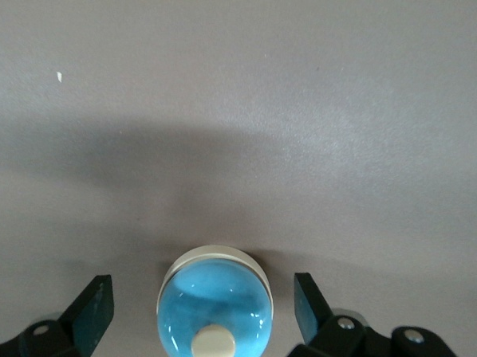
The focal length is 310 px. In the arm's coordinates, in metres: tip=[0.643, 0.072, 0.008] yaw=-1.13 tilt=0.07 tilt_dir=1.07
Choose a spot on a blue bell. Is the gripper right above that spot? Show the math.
Blue bell: at (214, 310)
Where the gripper would land: (203, 279)
Error right in the image ≈ 0.008 m
Error up in the image ≈ -0.005 m
Image right, in the arm's axes = (cos(yaw), sin(yaw)) = (cos(-1.13), sin(-1.13)) = (0.427, -0.904)
Image up, in the arm's axes = (-sin(yaw), cos(yaw)) = (0.904, 0.427)
Move = error right × image right + error up × image up = 0.008 × (0.427, -0.904) + (-0.005) × (0.904, 0.427) = (-0.001, -0.009) m
New position = tip + move = (0.643, 0.072) + (-0.001, -0.009) = (0.642, 0.063) m
Length of the move = √((-0.001)² + (-0.009)²) = 0.009 m
Lined up (within 0.02 m)? 0.009 < 0.02, so yes
